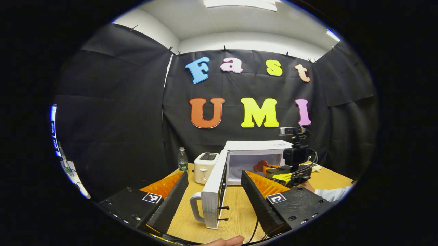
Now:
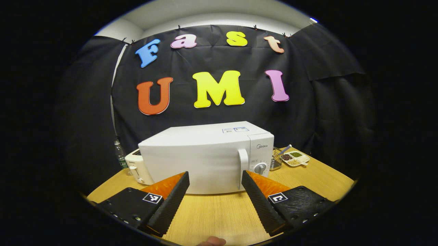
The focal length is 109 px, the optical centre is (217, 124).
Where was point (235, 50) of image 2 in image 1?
[273, 79]
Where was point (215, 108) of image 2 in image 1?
[257, 129]
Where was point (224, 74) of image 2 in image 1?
[265, 102]
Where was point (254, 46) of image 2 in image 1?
[287, 76]
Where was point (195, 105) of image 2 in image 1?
[242, 125]
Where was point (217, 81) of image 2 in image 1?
[260, 107]
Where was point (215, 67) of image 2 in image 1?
[258, 94]
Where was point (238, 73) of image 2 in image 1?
[275, 101]
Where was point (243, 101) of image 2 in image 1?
[277, 125]
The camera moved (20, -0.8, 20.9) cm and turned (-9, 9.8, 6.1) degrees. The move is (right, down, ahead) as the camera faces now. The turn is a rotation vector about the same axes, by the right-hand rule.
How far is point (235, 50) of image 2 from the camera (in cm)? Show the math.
Same point in image 1: (273, 79)
Lens distortion: too large to triangulate
Depth by eye ≈ 70.0 cm
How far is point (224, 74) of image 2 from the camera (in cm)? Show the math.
Same point in image 1: (265, 102)
Lens distortion: too large to triangulate
Depth by eye ≈ 71.7 cm
